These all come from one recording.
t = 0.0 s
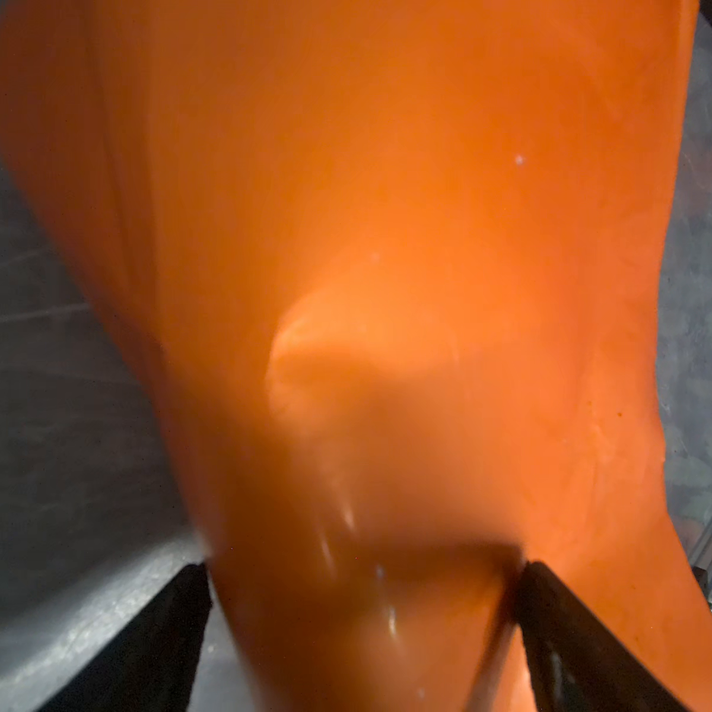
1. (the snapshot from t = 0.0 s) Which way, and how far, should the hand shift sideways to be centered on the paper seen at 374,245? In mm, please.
2 mm right
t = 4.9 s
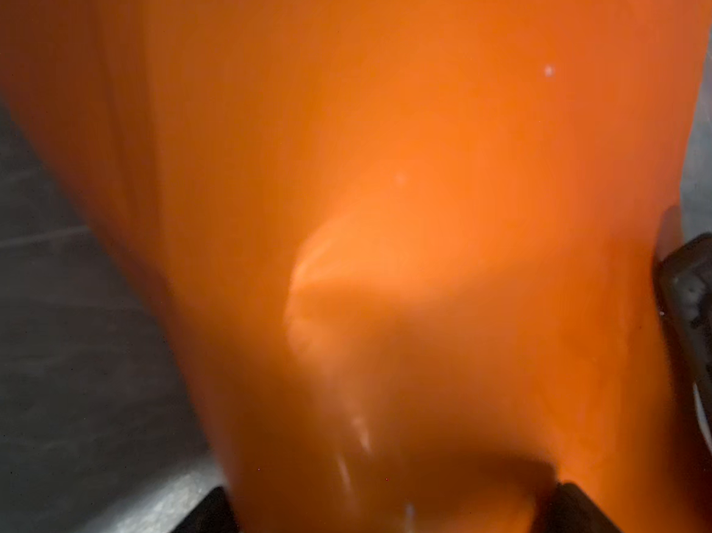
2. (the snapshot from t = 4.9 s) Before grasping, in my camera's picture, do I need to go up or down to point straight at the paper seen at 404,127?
up
